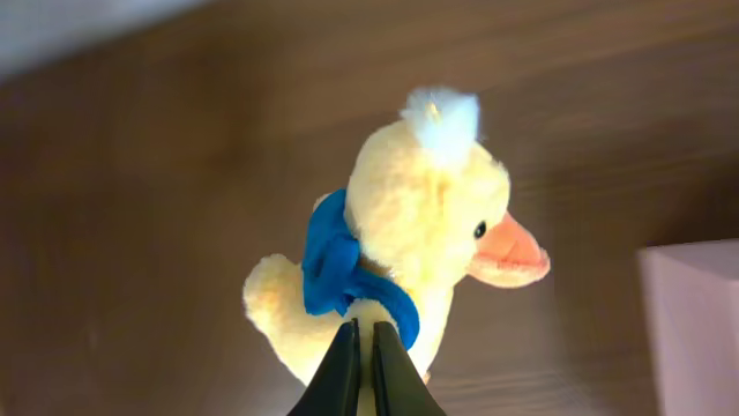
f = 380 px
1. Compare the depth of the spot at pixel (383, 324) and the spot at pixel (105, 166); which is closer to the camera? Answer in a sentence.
Between the spot at pixel (383, 324) and the spot at pixel (105, 166), the lens is nearest to the spot at pixel (383, 324).
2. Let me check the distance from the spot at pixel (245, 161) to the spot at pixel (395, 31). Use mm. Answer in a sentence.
From the spot at pixel (245, 161) to the spot at pixel (395, 31) it is 186 mm.
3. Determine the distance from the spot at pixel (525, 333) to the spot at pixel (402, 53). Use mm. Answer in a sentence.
In the real scene, the spot at pixel (525, 333) and the spot at pixel (402, 53) are separated by 260 mm, point to point.
